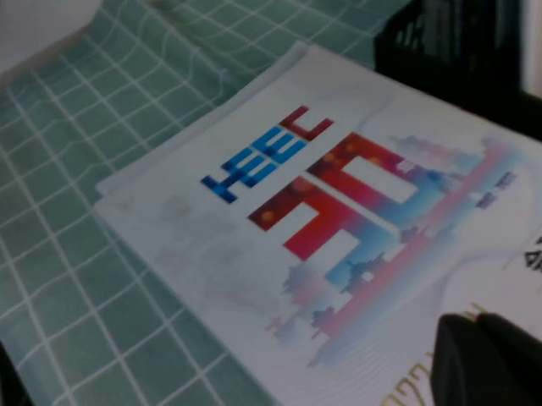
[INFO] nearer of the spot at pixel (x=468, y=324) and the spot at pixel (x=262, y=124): the spot at pixel (x=468, y=324)
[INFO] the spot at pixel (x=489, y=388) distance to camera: 8.1 centimetres
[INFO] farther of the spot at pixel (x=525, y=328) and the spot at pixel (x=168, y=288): the spot at pixel (x=168, y=288)
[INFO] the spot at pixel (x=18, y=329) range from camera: 31.8 centimetres
